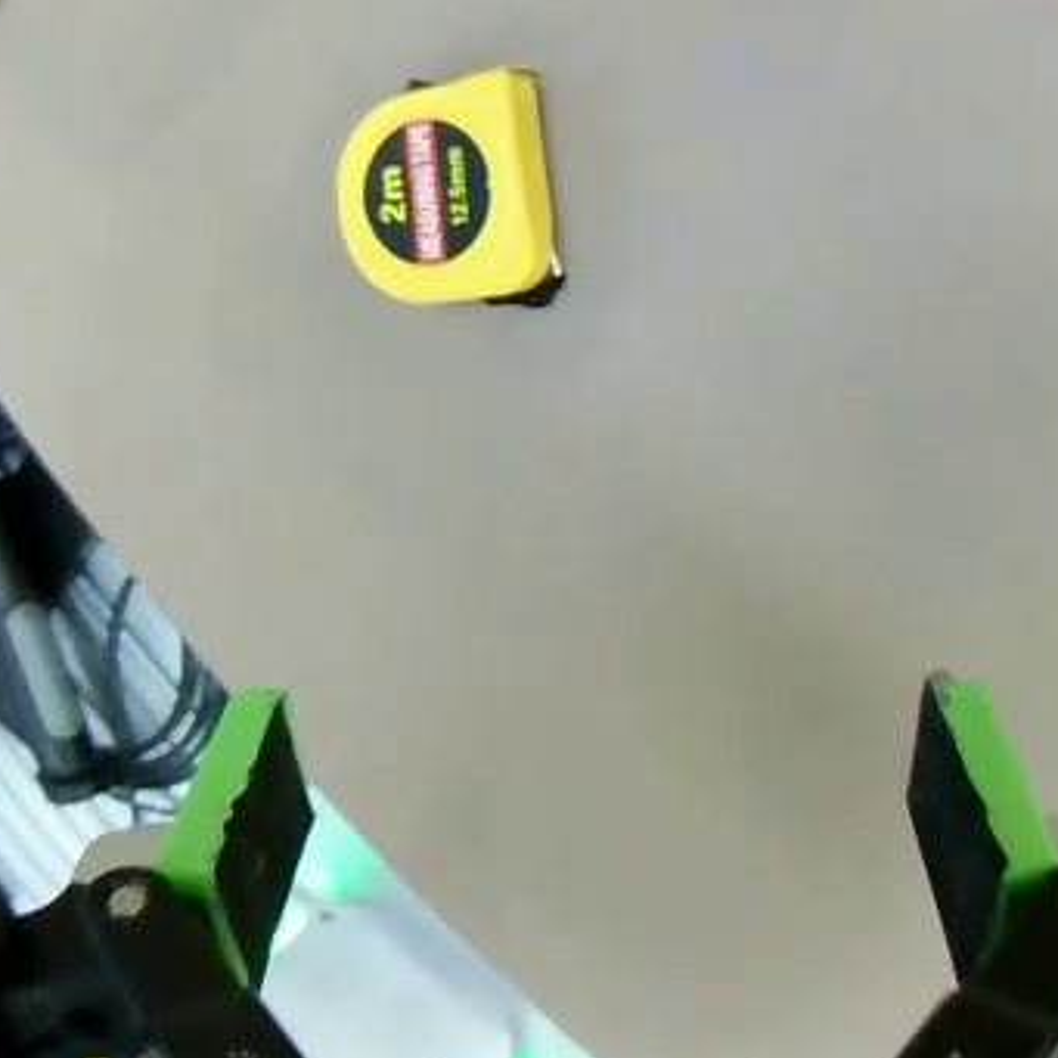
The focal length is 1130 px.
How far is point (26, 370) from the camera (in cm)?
37.7
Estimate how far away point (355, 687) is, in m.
0.347
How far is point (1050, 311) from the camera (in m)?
0.271
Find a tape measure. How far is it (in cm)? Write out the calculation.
Location: (442, 184)
Edges: (431, 86), (456, 298)
Apparent size = sqrt((456 - 431)^2 + (298 - 86)^2) = 213 px
Real size: about 5.7 cm
Distance = focal length * real size / apparent size = 1130 * 5.7 / 213 = 30.2 cm
